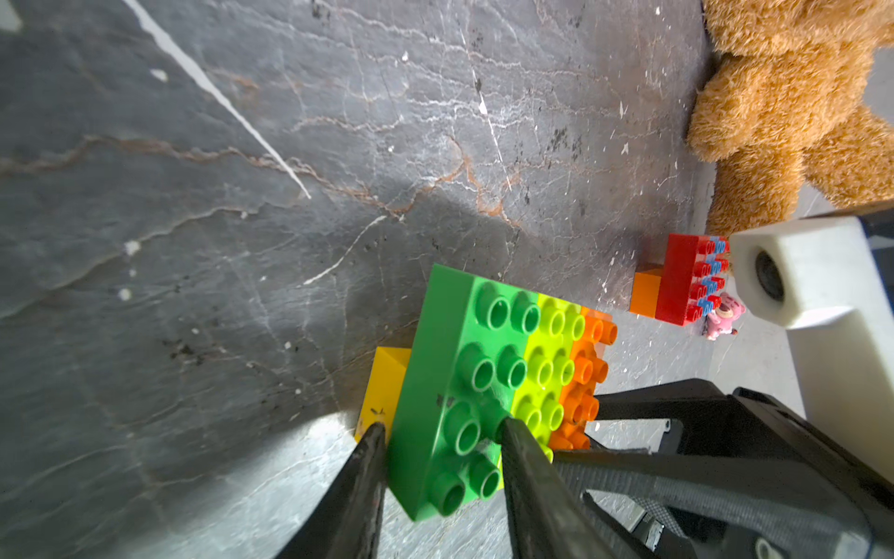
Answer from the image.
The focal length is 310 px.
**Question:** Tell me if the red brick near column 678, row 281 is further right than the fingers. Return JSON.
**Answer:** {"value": true}

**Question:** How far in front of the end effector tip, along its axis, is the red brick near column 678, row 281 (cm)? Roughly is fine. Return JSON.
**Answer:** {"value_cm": 14}

